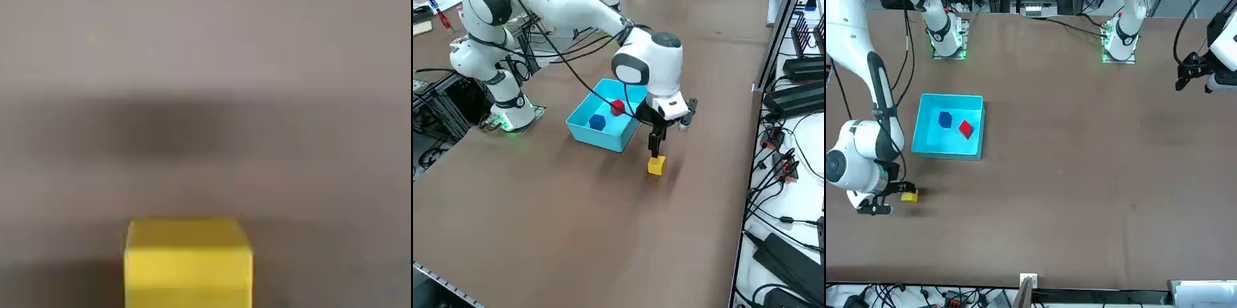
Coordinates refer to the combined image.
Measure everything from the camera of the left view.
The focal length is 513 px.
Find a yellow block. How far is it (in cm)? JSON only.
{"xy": [189, 292], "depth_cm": 19.8}
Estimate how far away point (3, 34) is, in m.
0.227
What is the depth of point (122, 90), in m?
0.233
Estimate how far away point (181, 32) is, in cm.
22.9
